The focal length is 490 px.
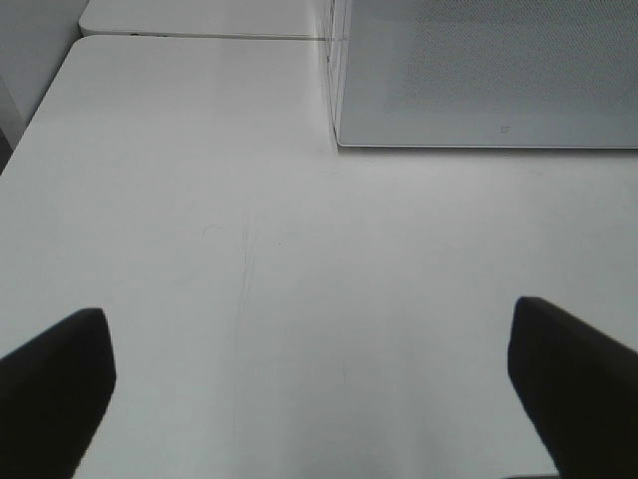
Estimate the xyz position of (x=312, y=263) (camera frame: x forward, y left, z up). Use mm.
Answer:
(442, 4, -42)

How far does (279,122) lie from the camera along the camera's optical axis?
578 mm

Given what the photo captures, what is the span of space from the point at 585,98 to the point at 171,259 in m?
0.433

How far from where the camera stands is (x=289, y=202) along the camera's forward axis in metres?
0.492

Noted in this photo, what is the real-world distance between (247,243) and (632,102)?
1.353 feet

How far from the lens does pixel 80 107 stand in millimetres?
585

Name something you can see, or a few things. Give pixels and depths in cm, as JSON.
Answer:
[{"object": "pale matte table", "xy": [198, 199], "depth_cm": 49.1}]

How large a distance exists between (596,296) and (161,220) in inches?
15.57

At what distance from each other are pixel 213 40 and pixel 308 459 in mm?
567

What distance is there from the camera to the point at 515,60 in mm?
465

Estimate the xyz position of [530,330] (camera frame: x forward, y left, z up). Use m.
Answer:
(0.112, -0.048, -0.025)

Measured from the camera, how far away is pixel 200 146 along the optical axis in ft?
1.791

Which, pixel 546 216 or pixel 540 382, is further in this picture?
pixel 546 216

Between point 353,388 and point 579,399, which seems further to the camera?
point 353,388

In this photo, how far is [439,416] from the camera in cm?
35.4

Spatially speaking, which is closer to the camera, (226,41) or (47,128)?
(47,128)

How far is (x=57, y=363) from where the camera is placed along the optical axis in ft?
0.317

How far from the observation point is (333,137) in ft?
1.847
